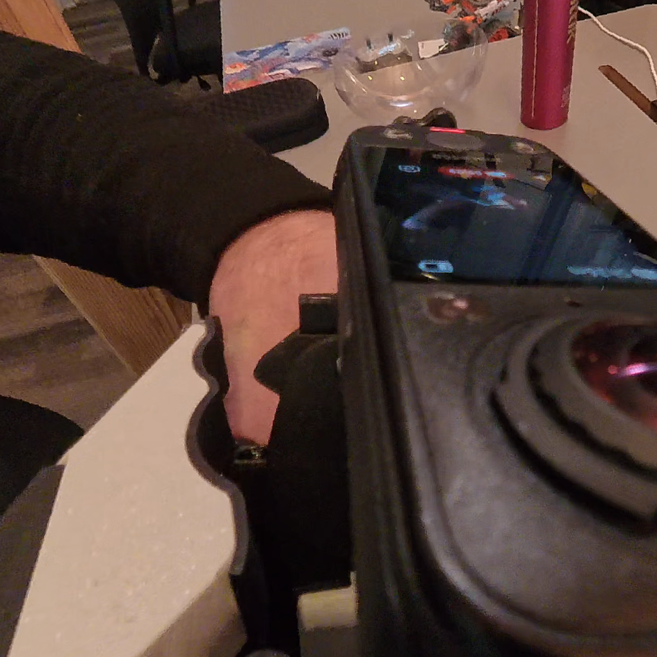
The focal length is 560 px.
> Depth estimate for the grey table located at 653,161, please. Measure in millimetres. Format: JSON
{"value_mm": 603}
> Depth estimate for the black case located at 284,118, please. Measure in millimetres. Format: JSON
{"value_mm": 776}
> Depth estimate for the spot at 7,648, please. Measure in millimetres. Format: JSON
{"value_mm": 65}
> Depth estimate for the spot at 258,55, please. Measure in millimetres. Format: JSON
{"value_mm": 1393}
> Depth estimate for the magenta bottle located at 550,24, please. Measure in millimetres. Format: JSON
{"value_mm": 609}
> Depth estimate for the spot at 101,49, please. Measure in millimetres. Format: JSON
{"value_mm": 4285}
